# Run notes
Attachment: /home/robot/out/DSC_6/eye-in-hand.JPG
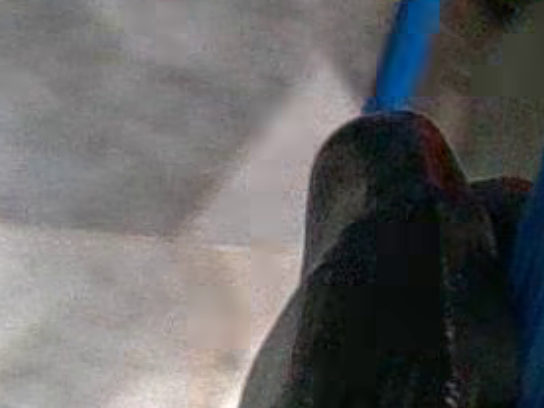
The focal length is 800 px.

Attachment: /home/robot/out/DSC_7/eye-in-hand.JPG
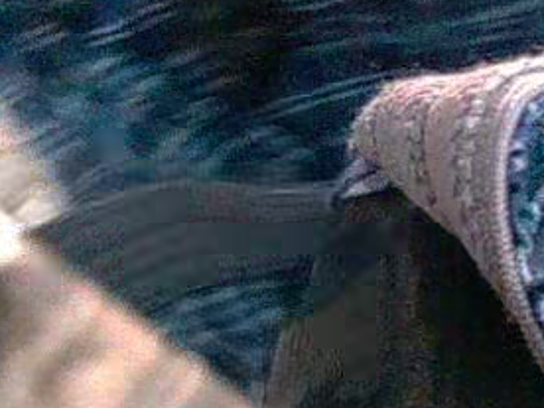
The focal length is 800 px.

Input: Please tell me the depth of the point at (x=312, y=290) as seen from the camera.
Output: 6.7cm.
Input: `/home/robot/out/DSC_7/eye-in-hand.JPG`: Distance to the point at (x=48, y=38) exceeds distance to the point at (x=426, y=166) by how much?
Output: 14.3cm.
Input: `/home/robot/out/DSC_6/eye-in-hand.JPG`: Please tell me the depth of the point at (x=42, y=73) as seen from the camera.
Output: 87.4cm.
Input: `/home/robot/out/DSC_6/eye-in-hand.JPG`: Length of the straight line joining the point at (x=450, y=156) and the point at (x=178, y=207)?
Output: 74.4cm.
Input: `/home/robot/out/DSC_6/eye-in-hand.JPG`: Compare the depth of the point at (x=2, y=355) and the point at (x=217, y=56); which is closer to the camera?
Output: The point at (x=2, y=355).
